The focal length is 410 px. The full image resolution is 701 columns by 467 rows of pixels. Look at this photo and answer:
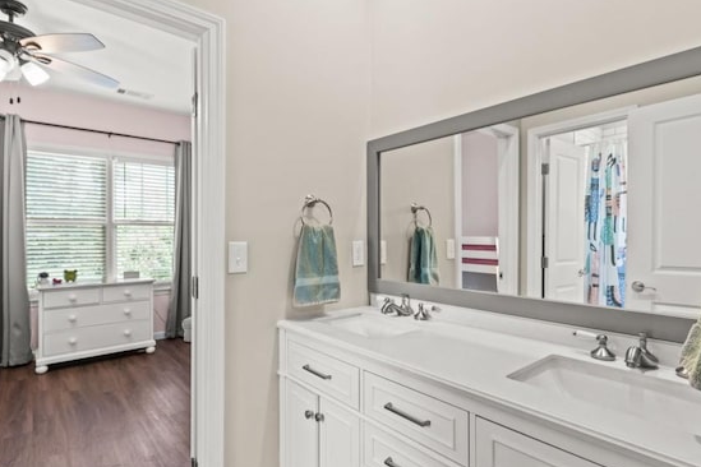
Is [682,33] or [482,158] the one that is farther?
[482,158]

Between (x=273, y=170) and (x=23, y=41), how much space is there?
212 centimetres

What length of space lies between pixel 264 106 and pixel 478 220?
1.01 meters

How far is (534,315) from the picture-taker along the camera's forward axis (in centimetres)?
141

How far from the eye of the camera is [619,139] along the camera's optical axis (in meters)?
1.24

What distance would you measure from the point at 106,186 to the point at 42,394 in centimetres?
228

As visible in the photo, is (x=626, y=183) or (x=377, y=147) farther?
(x=377, y=147)

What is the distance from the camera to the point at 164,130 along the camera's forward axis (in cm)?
494

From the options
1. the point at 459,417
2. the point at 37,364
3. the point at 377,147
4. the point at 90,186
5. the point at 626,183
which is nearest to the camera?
the point at 459,417

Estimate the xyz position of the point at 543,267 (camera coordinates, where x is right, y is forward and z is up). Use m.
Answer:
(0.68, 1.43, -0.12)

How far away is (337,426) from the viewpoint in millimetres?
1396

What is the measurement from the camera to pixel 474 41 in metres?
1.65

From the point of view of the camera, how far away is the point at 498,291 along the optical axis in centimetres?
155

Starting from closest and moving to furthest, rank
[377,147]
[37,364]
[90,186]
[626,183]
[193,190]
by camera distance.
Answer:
[626,183], [193,190], [377,147], [37,364], [90,186]

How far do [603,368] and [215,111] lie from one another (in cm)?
155

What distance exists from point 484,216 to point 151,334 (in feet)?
13.0

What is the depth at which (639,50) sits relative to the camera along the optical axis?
120cm

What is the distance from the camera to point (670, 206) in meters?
1.13

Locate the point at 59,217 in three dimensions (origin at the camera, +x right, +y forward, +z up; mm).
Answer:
(-3018, 4308, 162)

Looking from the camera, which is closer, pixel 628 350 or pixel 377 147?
pixel 628 350

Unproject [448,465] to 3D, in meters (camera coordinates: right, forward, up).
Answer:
(0.25, 1.02, -0.59)

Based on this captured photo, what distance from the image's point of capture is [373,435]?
1.25m

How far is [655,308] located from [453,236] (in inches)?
30.9
